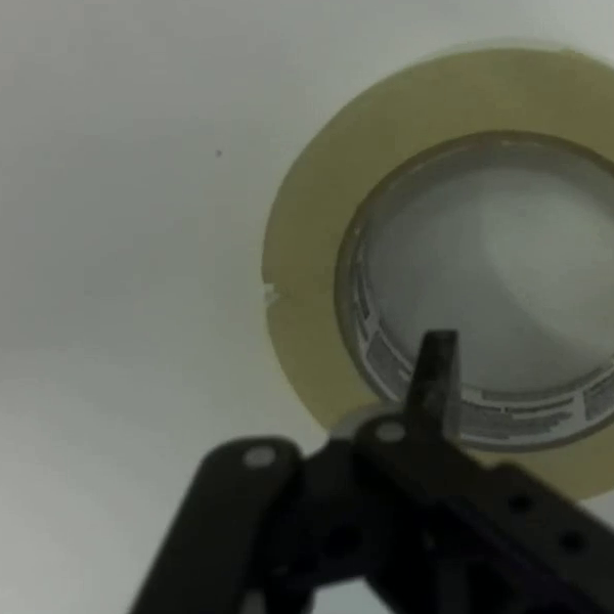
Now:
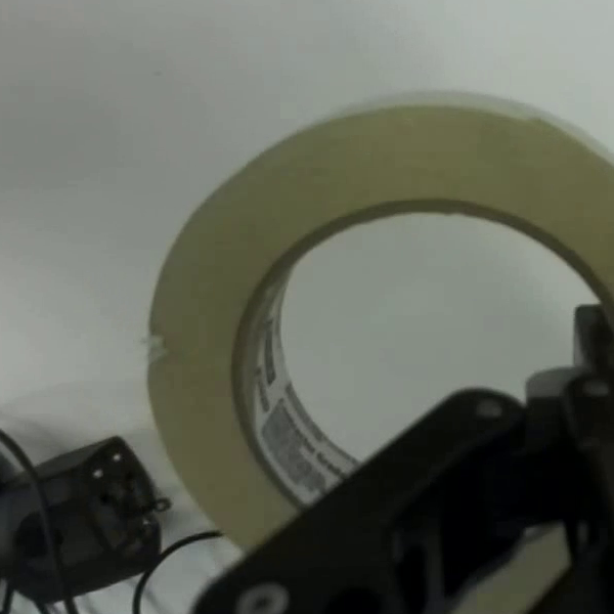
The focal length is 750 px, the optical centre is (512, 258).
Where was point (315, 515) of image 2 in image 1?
on the gripper
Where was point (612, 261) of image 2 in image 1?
moved
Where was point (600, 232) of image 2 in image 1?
moved
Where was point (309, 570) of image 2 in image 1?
on the gripper
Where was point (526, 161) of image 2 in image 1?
moved
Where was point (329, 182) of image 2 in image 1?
moved
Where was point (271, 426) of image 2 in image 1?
moved
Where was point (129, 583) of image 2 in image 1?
out of view
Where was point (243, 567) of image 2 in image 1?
on the gripper
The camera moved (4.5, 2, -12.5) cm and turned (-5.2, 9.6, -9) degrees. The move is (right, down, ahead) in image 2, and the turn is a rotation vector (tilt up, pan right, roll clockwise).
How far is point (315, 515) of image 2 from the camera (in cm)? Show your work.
Same point in image 1: it moves with the camera, so can't triangulate
Depth ~ 9.6 cm
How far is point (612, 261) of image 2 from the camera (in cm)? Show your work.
Same point in image 1: it moved, so can't triangulate
Depth ~ 13.8 cm
